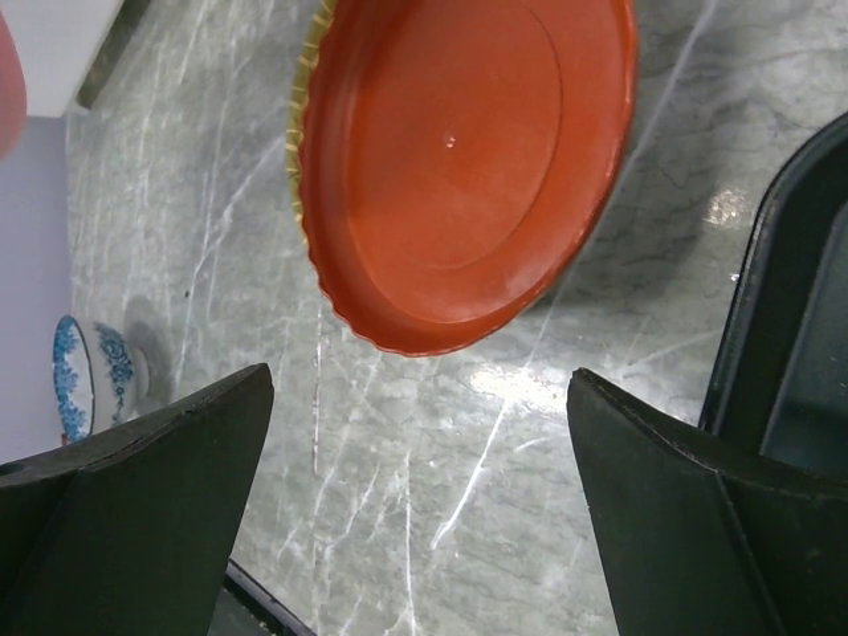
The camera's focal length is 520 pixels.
What horizontal direction, left or right, takes the round red-orange plate at pixel <464, 172> to the woven yellow plate at pixel <309, 200> in this picture?
left
Would the gripper fingertips overshoot the woven yellow plate at pixel <309, 200> given a forward move of 8 cm?
no
